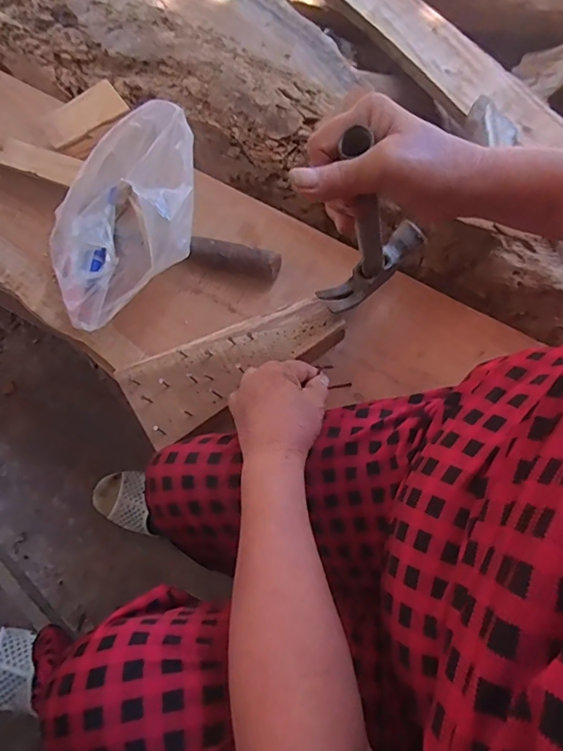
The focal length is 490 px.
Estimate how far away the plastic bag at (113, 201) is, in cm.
54.6
